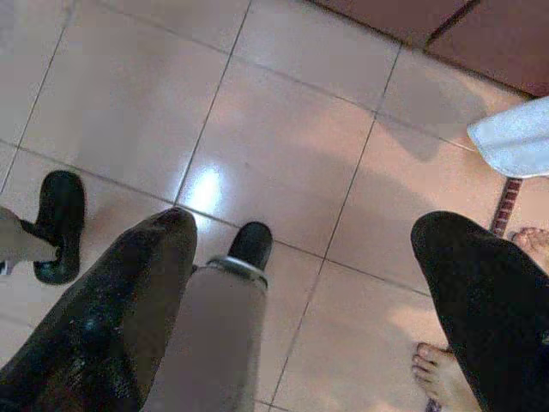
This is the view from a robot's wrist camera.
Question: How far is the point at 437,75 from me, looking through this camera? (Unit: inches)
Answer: Approximately 25.5 in

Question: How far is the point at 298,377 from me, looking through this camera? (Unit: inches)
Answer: Approximately 25.7 in

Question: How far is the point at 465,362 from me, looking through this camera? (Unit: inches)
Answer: Approximately 3.0 in

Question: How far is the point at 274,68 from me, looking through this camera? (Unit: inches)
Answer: Approximately 24.8 in

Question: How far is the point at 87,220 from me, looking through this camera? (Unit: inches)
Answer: Approximately 24.3 in

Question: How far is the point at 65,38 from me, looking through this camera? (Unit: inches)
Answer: Approximately 23.8 in

